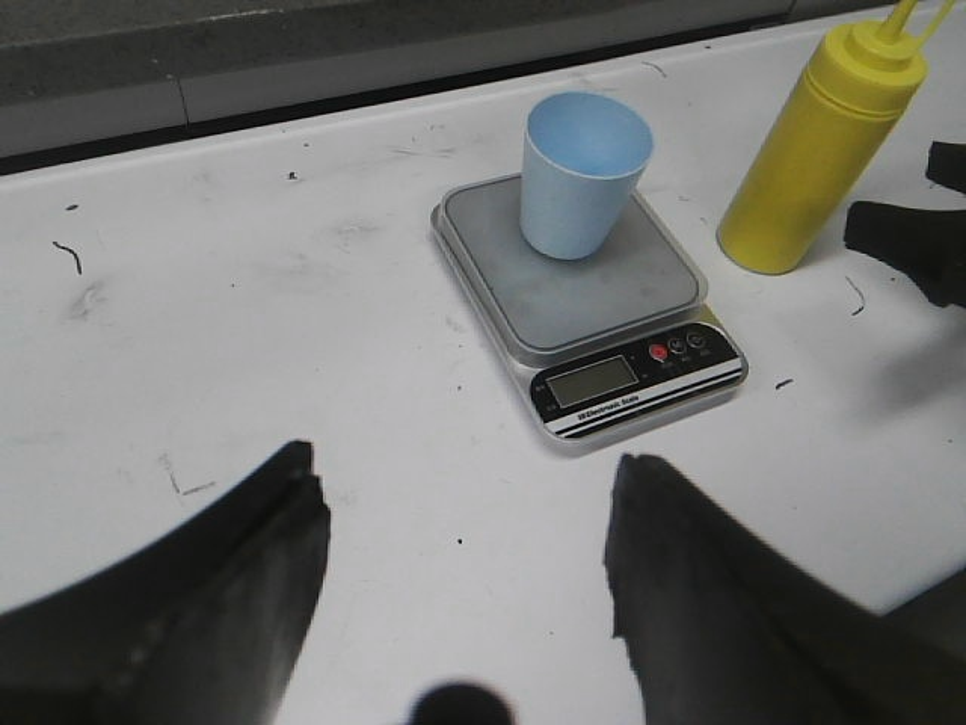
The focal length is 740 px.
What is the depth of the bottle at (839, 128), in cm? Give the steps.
Actual span ≈ 6.1 cm
Edges: (789, 96), (874, 150)
Span in the image = sqrt((874 - 789)^2 + (150 - 96)^2) = 101 px
Distance from the camera = focal length * actual span / span in the image = 740 * 6.1 / 101 = 44.7 cm
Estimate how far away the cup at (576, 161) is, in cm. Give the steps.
Actual span ≈ 9.9 cm
Edges: (534, 247), (608, 98)
Span in the image = sqrt((608 - 534)^2 + (247 - 98)^2) = 166 px
Distance from the camera = focal length * actual span / span in the image = 740 * 9.9 / 166 = 44.1 cm
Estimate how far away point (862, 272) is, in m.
0.56
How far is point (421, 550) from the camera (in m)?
0.40
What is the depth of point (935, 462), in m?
0.47
